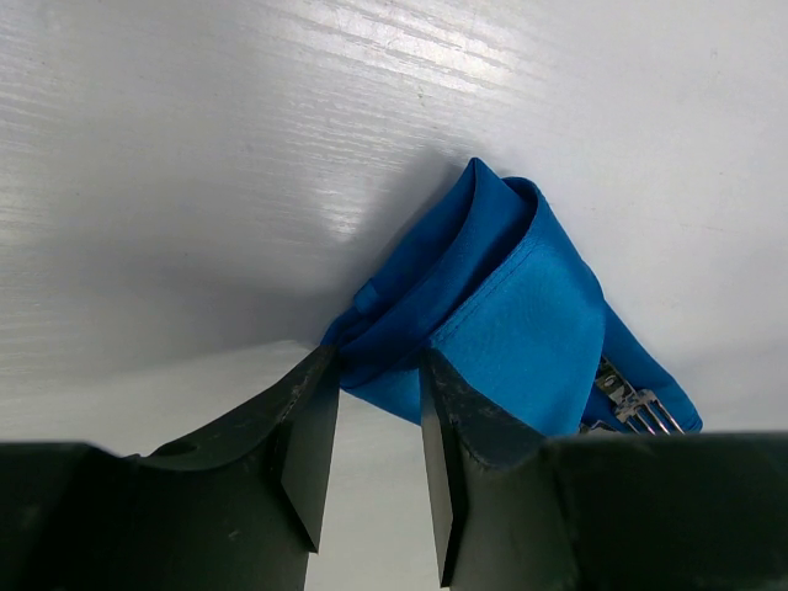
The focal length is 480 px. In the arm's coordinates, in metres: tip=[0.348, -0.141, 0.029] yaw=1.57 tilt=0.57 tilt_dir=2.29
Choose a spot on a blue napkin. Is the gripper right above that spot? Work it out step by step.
Blue napkin: pixel (488, 283)
Where the gripper would land: (378, 354)
Gap right in the picture ≈ 0.033 m
Gap up in the picture ≈ 0.021 m
Picture right, in the arm's axes = (cos(yaw), sin(yaw)) = (cos(1.57), sin(1.57)) = (0.001, 1.000)
Picture up, in the arm's axes = (-sin(yaw), cos(yaw)) = (-1.000, 0.001)
Move = gap right · picture right + gap up · picture up = 0.033 · (0.001, 1.000) + 0.021 · (-1.000, 0.001) = (-0.021, 0.033) m
Target = tip + move = (0.348, -0.141) + (-0.021, 0.033) = (0.327, -0.108) m
Length of the move = √((-0.021)² + 0.033²) = 0.039 m
Lined up (within 0.02 m)? 0.039 ≥ 0.02, so no
